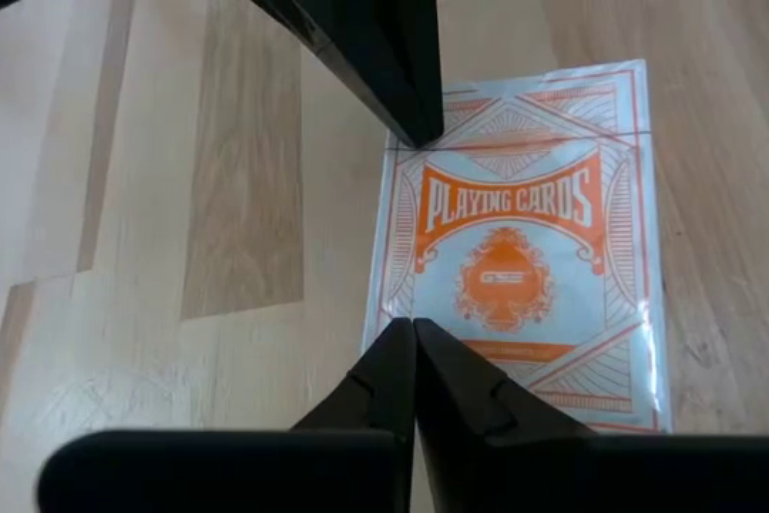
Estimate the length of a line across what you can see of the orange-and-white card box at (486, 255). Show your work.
Actual size: about 6.7 cm
Edge pixels: (373, 263), (658, 245)
Apparent size = sqrt((658 - 373)^2 + (263 - 245)^2) = 286 px
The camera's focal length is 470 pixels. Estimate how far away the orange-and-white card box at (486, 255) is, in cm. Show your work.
Depth = focal length * actual size / apparent size = 470 * 6.7 / 286 = 11.0 cm
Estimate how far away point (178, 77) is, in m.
0.173
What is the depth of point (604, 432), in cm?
9.7
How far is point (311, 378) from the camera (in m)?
0.117
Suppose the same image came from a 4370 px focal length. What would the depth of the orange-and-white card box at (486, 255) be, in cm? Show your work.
Depth = focal length * actual size / apparent size = 4370 * 6.7 / 286 = 102.4 cm
